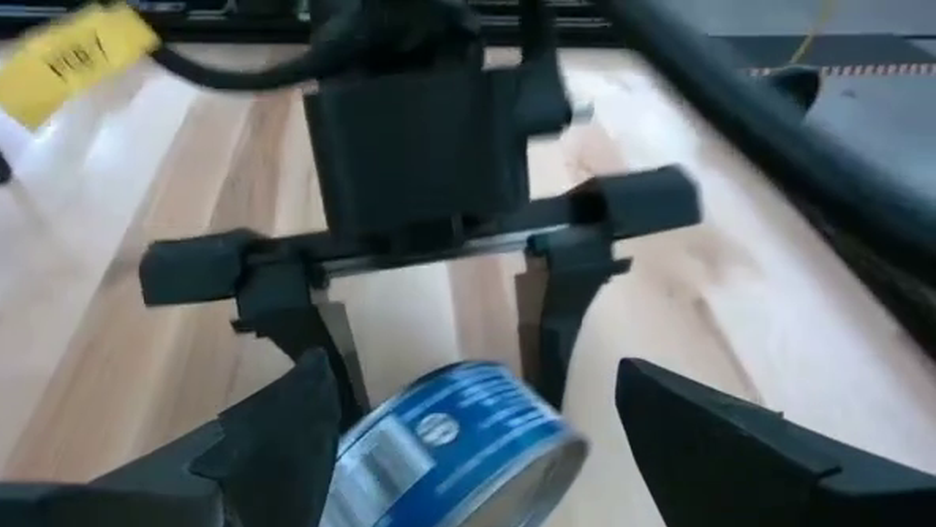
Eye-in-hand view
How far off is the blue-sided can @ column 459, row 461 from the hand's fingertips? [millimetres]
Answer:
~19 mm.
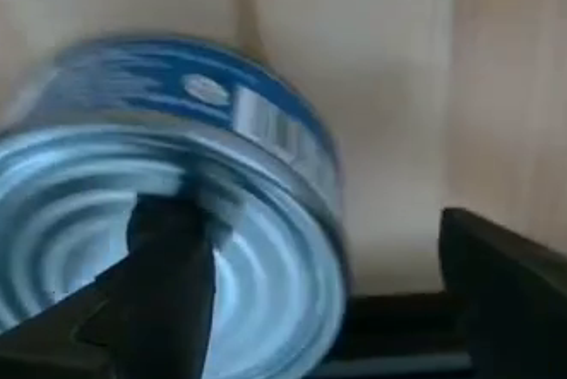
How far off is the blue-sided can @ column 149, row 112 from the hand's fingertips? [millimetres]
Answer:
~43 mm.
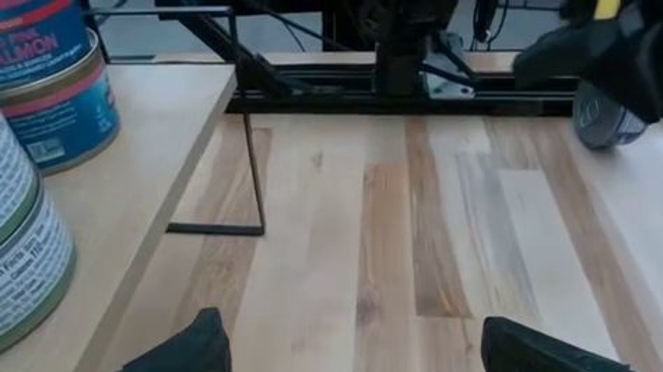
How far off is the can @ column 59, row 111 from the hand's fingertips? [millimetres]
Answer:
~181 mm.
